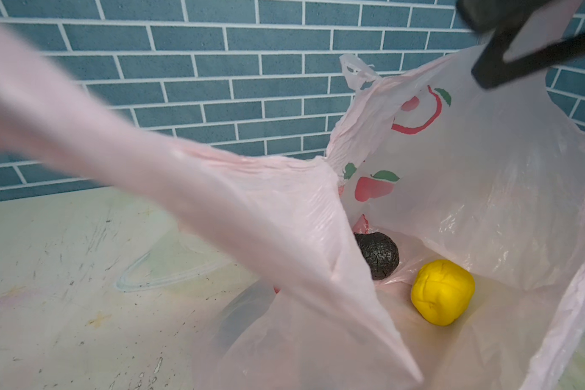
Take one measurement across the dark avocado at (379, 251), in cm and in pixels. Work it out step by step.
True size ~ 5.6 cm
Edges: (372, 233), (390, 275)
Size in the image = sqrt((390 - 372)**2 + (275 - 233)**2) = 46 px
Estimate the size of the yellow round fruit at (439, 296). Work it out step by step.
True size ~ 6.7 cm
Edges: (427, 321), (455, 264)
Size in the image = sqrt((455 - 427)**2 + (321 - 264)**2) = 64 px
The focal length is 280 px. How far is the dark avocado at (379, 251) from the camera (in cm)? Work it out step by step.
Depth = focal length * true size / size in the image = 280 * 5.6 / 46 = 34.1 cm
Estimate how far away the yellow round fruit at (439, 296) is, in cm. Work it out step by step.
Depth = focal length * true size / size in the image = 280 * 6.7 / 64 = 29.3 cm
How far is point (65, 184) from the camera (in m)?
0.54
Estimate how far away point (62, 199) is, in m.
0.52
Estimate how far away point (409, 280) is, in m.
0.37
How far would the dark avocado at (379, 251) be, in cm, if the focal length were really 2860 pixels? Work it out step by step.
Depth = focal length * true size / size in the image = 2860 * 5.6 / 46 = 348.2 cm
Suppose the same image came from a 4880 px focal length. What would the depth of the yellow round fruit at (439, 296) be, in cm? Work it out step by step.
Depth = focal length * true size / size in the image = 4880 * 6.7 / 64 = 510.9 cm
